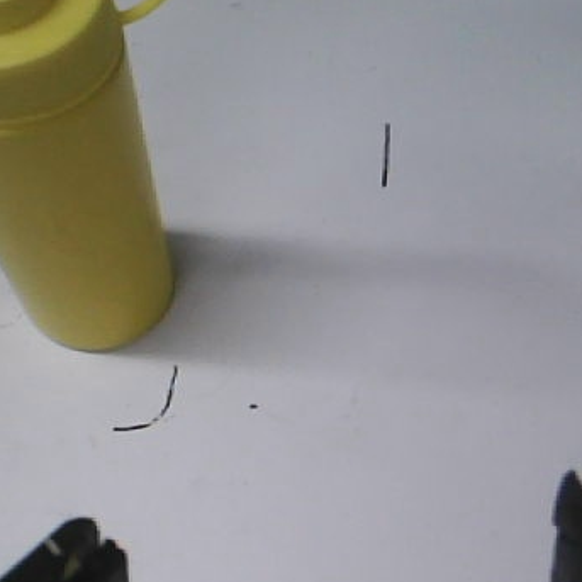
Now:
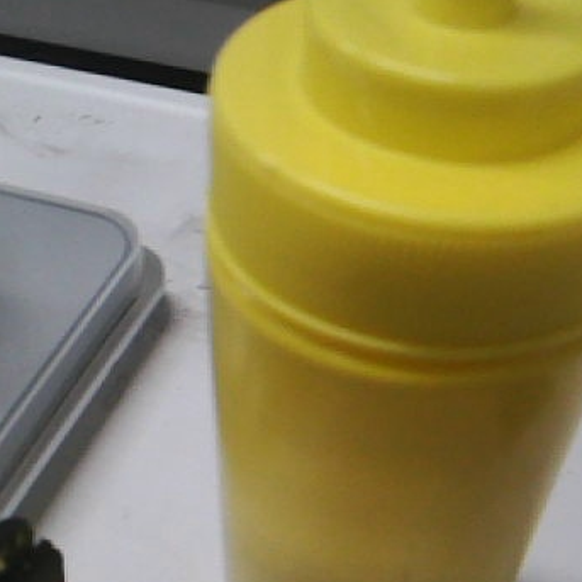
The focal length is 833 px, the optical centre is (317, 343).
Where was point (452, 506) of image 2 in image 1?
[64, 192]
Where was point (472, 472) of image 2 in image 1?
[65, 174]
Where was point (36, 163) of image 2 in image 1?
out of view
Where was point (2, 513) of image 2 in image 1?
out of view
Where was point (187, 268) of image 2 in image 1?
out of view
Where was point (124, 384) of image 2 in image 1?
out of view
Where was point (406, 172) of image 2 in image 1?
out of view
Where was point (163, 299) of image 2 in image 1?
out of view
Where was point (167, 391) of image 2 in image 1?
out of view
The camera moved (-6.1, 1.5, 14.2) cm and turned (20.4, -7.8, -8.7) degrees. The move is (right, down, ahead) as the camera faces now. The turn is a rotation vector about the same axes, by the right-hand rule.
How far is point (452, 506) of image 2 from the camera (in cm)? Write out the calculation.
Match in image 1: (64, 192)
Lens distortion: small
Without the rotation = (64, 192) rotated by (-20.4, 7.8, 8.7) degrees = (188, 464)
Disparity in x = 188 - 452 = -264 px
Pixels from centre = 188 - 317 = -129 px
Depth = (focal length * move right - pixels from centre * move ahead) / disparity = (833 * (-6.1) - (-129) * 14.2) / (-264) = (-5081.3 - (-1831.8)) / (-264) = -3249.5 / (-264) = 12.3 cm
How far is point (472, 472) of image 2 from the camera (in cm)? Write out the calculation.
Match in image 1: (65, 174)
Lens distortion: small
Without the rotation = (65, 174) rotated by (-20.4, 7.8, 8.7) degrees = (193, 447)
Disparity in x = 193 - 472 = -279 px
Pixels from centre = 193 - 317 = -124 px
Depth = (focal length * move right - pixels from centre * move ahead) / disparity = (833 * (-6.1) - (-124) * 14.2) / (-279) = (-5081.3 - (-1760.8)) / (-279) = -3320.5 / (-279) = 11.9 cm
